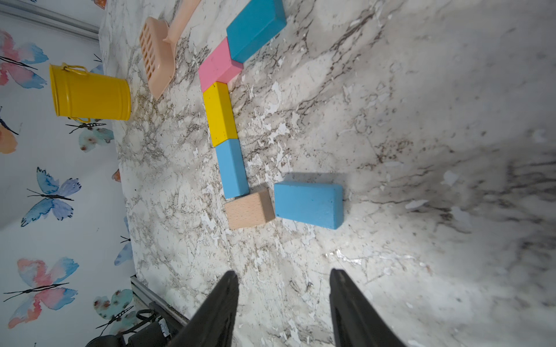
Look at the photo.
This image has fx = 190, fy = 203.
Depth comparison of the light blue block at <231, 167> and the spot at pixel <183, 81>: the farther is the spot at pixel <183, 81>.
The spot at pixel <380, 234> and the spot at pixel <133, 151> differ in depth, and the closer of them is the spot at pixel <380, 234>.
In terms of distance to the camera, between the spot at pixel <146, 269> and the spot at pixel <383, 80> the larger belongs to the spot at pixel <146, 269>.
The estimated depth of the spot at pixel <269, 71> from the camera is 18.1 centimetres.
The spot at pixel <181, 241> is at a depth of 35.1 centimetres.
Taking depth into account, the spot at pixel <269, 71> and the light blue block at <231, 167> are 9.7 centimetres apart.
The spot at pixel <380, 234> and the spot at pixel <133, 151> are 55.2 centimetres apart.
